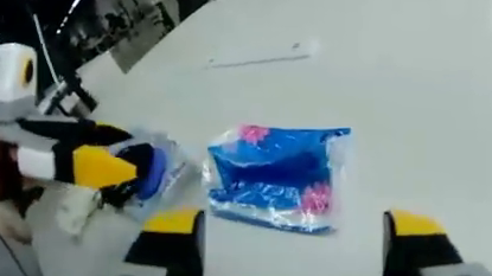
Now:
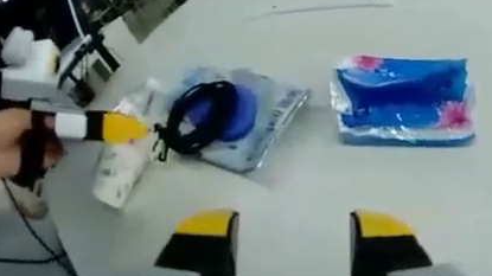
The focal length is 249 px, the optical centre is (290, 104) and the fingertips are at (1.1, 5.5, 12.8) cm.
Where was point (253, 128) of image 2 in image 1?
[156, 191]
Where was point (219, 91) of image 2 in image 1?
[140, 155]
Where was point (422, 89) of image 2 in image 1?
[284, 170]
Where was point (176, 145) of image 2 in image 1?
[108, 197]
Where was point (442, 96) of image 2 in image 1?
[310, 176]
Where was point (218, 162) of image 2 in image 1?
[133, 216]
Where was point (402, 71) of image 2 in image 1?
[282, 144]
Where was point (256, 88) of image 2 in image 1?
[168, 153]
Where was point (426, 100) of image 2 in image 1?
[292, 179]
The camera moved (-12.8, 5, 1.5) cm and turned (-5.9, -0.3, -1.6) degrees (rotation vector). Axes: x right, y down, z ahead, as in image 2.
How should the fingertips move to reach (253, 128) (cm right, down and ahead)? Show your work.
Same point in image 1: (156, 191)
Lens distortion: too large to triangulate
Depth: about 25.9 cm
Right of the camera = (x - centre x) * depth / focal length = (253 - 290) * 25.9 / 249 = -3.8 cm
Down from the camera = (y - centre y) * depth / focal length = (128 - 104) * 25.9 / 249 = 2.5 cm
From the fingertips = (right, down, depth) - fingertips = (-3.8, 2.5, 25.9) - (1.1, 5.5, 12.8) = (-4.9, -3.0, 13.1) cm
Is that point where the fingertips would close? no
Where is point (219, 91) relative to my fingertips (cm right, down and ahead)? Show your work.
Same point in image 1: (140, 155)
Lens distortion: too large to triangulate
Depth: about 29.9 cm
Right of the camera: about -8.7 cm
Down from the camera: about -1.5 cm
From the fingertips = (right, down, depth) - fingertips = (-8.7, -1.5, 29.9) - (1.1, 5.5, 12.8) = (-9.8, -7.0, 17.1) cm
Is that point where the fingertips would close? no
